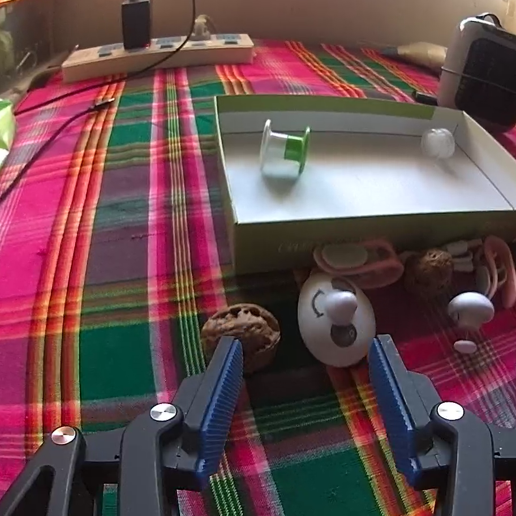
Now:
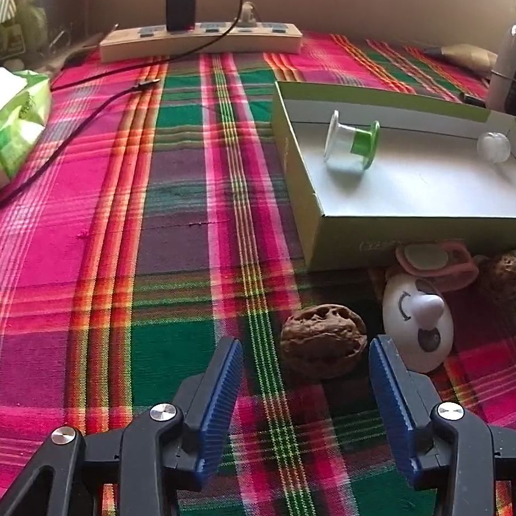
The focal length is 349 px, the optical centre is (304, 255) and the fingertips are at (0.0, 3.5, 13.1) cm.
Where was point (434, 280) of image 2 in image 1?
[356, 278]
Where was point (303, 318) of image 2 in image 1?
[218, 318]
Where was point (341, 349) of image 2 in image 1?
[252, 345]
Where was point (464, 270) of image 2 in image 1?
[387, 266]
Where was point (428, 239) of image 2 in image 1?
[351, 238]
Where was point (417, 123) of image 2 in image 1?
[361, 124]
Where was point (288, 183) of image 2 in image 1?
[222, 193]
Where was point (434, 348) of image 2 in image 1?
[349, 343]
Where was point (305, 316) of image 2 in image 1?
[220, 315]
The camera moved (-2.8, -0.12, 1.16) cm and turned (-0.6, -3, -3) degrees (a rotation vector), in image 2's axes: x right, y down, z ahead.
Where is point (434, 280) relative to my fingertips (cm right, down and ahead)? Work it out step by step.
Match in image 1: (356, 278)
Lens distortion: too large to triangulate
Depth ≈ 16.0 cm
Right of the camera ≈ 6.3 cm
Down from the camera ≈ 1.2 cm
From the fingertips = (right, down, depth) − fingertips = (6.3, 1.2, 16.0) − (0.0, 3.5, 13.1) = (6.3, -2.3, 2.9) cm
Between the fingers? no
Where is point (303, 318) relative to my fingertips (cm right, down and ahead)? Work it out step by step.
Match in image 1: (218, 318)
Lens distortion: small
With the camera's turn undone = (218, 318) rotated by (0.6, 3, 3) degrees = (234, 309)
Parallax in x = 234 − 303 = -69 px
Pixels from centre = 234 − 304 = -70 px
Depth = (focal length × move right − pixels from centre × move ahead) ÷ parallax = (349 × (-2.8) − (-70) × 1.16) ÷ (-69) = (-977.2 − (-81.2)) ÷ (-69) = -896 ÷ (-69) = 13.0 cm
Right of the camera = (x − centre x) × depth ÷ focal length = (303 − 304) × 13.0 ÷ 349 = 0.0 cm
Down from the camera = (y − centre y) × depth ÷ focal length = (318 − 255) × 13.0 ÷ 349 = 2.3 cm
From the fingertips = (right, down, depth) − fingertips = (0.0, 2.3, 13.0) − (0.0, 3.5, 13.1) = (0.0, -1.2, -0.1) cm
Between the fingers? maybe
